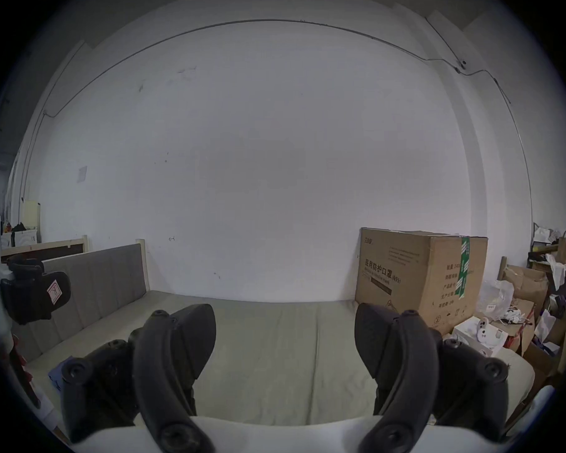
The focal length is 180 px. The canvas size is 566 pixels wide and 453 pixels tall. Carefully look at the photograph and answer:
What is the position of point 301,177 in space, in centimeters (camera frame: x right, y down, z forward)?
(11.2, -30.0, 105.8)

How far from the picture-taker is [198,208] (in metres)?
1.04

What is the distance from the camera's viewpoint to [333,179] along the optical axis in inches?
41.81

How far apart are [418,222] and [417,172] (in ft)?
1.24

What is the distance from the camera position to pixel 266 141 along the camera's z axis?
3.420 ft

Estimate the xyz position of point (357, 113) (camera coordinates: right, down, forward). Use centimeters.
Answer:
(53.3, -82.1, 103.9)

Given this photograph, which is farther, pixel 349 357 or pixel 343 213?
pixel 343 213

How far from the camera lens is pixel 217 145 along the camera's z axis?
103.3 cm

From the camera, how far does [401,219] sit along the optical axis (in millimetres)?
1058

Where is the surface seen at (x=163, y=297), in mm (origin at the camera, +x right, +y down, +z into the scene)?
(-812, 474, 952)

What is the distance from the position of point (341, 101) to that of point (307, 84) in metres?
0.29

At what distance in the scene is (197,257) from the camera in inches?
41.37

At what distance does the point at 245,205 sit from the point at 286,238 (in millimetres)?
321

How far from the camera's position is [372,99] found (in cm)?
102.7

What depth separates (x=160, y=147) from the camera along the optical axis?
101.6 cm

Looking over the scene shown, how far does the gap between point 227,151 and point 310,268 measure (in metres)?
0.91

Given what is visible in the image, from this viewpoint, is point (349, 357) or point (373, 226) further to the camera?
point (373, 226)

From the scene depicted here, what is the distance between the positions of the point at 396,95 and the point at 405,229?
1.13 meters

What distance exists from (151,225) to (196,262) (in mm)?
443

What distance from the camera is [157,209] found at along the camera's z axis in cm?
103.1

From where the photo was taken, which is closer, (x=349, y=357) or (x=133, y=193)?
(x=349, y=357)
